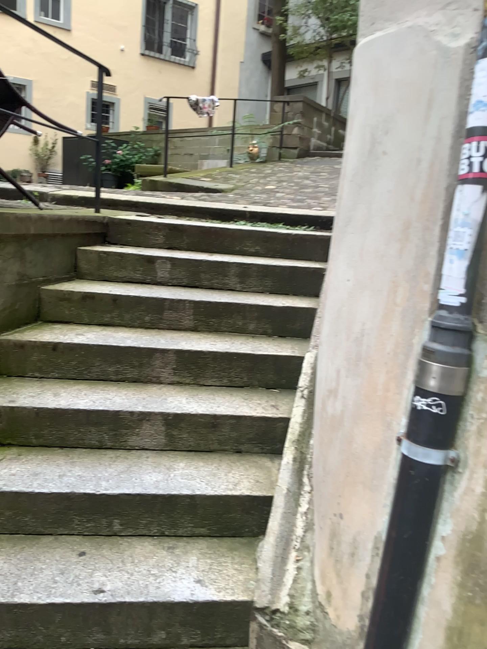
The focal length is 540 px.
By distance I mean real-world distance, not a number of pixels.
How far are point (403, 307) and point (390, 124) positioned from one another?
1.71 ft

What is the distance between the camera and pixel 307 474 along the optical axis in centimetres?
190

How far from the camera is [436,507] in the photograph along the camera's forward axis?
1325 mm

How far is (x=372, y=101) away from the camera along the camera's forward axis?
1.58 metres

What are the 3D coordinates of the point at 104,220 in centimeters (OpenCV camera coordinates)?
(-85, -59, 331)

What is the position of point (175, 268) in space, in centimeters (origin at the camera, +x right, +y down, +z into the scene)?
(-40, -29, 319)

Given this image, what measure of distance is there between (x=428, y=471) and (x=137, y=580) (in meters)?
1.03

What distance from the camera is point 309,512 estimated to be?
173 centimetres

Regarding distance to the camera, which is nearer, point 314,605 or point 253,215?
point 314,605

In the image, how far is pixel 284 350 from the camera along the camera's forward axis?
2668mm

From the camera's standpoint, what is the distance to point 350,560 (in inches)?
58.9

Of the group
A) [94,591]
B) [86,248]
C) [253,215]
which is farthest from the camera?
[253,215]

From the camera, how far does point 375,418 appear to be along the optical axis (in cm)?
147

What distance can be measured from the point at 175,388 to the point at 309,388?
72 centimetres

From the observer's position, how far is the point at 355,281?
1.61 m

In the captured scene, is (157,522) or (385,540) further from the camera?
(157,522)

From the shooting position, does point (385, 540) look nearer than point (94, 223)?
Yes

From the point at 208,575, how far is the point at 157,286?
1.64m

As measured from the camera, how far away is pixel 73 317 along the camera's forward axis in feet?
9.06

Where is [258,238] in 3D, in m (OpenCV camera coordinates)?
(0.11, -0.52, 3.55)

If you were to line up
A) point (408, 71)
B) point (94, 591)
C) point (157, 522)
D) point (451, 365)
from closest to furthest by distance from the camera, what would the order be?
point (451, 365) → point (408, 71) → point (94, 591) → point (157, 522)

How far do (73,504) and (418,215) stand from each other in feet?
4.98

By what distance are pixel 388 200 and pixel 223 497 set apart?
4.00 ft
